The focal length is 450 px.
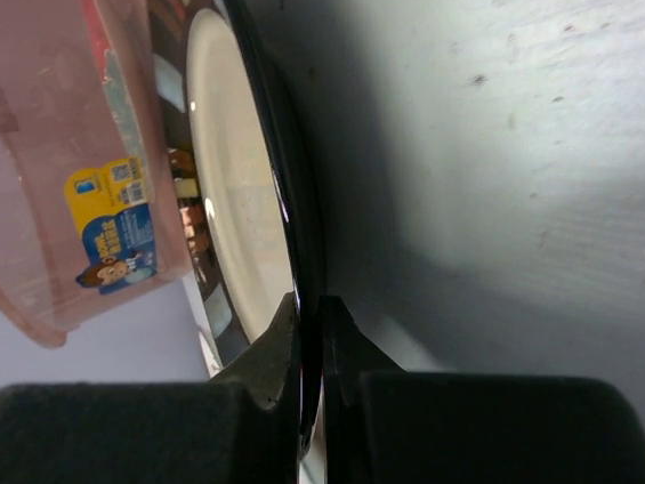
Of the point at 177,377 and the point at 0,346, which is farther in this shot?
the point at 177,377

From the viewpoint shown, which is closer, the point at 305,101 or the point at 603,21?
the point at 603,21

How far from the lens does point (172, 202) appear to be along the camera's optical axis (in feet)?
1.137

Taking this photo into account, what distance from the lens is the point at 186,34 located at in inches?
7.98

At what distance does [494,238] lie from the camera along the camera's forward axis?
0.097m

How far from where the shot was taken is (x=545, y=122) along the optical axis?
78mm

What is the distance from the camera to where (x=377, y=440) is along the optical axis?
33 millimetres

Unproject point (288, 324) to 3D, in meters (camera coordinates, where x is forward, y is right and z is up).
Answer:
(0.111, -0.008, -0.020)

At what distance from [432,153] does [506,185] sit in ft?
0.071

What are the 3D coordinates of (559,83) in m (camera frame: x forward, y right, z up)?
(0.073, 0.039, 0.026)

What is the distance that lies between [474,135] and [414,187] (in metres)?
0.026

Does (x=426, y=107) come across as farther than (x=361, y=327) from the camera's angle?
No

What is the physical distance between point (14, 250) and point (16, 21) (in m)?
0.140

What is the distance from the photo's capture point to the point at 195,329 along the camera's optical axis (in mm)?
772

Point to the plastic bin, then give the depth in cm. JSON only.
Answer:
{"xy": [59, 163], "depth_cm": 27.9}

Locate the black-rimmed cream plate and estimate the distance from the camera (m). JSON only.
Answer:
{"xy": [231, 220], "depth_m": 0.256}

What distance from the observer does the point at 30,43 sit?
0.262 m

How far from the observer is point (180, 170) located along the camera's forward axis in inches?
11.14
